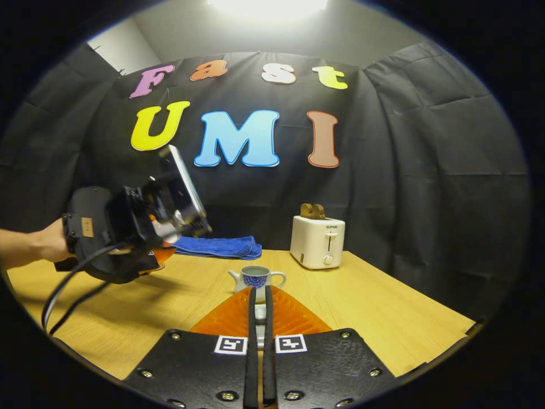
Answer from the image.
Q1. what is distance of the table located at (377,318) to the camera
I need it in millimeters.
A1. Approximately 214 mm

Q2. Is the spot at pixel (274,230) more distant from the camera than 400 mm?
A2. Yes

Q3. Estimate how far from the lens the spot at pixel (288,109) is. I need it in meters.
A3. Approximately 0.734 m

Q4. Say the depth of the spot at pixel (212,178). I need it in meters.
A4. Approximately 0.694 m

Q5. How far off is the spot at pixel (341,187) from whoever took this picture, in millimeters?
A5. Approximately 751 mm

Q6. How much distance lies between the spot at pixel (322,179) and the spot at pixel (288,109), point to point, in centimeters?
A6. Approximately 40.0 cm

